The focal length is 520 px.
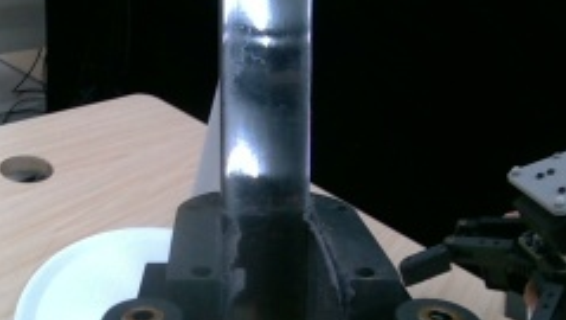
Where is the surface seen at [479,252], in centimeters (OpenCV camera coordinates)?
(14.6, 7.0, 40.4)

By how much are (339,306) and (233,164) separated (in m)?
0.03

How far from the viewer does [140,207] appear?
1.531 ft

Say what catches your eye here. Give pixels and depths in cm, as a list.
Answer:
- shiny shaft [266, 157]: 9.1 cm

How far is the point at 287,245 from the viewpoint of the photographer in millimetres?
92

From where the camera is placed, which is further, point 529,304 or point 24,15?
point 24,15

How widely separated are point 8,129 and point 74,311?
272 mm

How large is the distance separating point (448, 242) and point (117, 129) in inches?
14.70

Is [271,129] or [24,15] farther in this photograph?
[24,15]

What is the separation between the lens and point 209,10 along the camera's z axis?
1276 mm

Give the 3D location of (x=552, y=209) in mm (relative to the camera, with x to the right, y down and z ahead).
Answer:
(166, 32, 342)

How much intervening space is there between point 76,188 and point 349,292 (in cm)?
43.5

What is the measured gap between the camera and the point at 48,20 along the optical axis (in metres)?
1.28

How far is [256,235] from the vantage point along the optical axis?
0.09 meters

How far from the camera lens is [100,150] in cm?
53.0

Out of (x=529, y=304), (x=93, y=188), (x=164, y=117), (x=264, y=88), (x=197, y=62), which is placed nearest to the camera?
(x=264, y=88)

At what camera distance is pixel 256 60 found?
0.297 ft

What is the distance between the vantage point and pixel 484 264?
40.2cm
